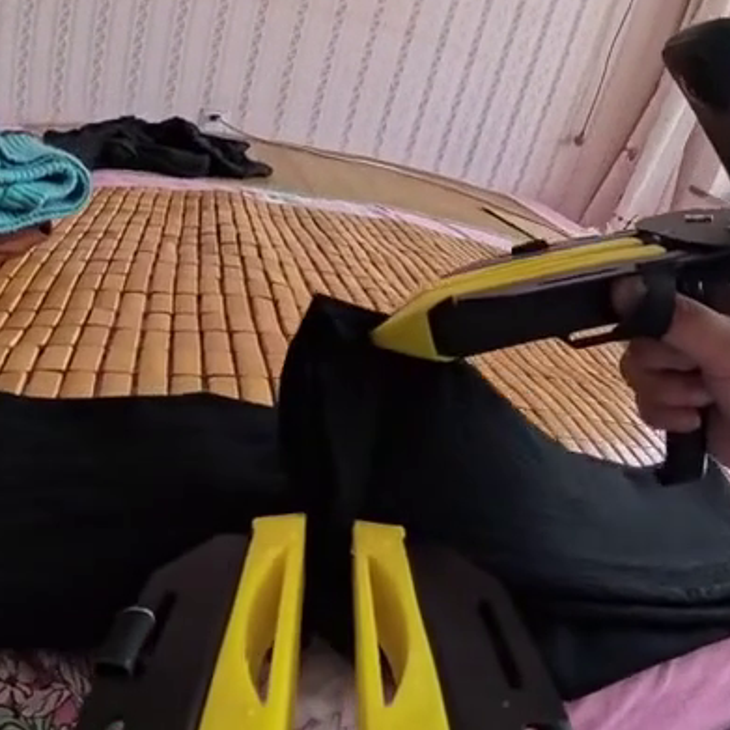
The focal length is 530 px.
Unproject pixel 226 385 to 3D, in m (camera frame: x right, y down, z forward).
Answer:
(-0.113, 0.014, 0.426)

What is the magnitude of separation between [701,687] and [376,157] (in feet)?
7.981

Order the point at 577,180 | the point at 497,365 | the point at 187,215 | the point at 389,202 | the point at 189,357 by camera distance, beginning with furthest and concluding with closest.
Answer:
the point at 577,180 → the point at 389,202 → the point at 187,215 → the point at 497,365 → the point at 189,357

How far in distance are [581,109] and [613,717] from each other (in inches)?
113.26

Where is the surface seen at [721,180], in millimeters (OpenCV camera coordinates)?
(1727, -1018, 2271)

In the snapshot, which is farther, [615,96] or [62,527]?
[615,96]

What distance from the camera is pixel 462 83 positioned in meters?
2.319

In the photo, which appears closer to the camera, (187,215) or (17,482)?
(17,482)

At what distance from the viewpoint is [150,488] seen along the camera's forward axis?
0.278m

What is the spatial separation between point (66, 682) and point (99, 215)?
79.1 centimetres

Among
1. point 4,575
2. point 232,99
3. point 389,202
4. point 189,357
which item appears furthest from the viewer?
point 232,99

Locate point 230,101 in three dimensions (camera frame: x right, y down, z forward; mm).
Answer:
(-536, -1137, 2113)

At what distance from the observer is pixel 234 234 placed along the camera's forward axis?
808mm

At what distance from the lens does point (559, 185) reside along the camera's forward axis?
8.866 ft

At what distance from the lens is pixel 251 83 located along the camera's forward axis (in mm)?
2093

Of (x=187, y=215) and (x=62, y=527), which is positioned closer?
(x=62, y=527)

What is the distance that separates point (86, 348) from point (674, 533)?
529mm

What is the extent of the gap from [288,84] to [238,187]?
4.067ft

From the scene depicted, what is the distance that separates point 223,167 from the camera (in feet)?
4.107

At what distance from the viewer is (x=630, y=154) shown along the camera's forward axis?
8.395 feet

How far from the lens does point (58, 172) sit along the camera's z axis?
57.8cm

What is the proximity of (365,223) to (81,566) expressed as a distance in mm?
999

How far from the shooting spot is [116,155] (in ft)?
3.715
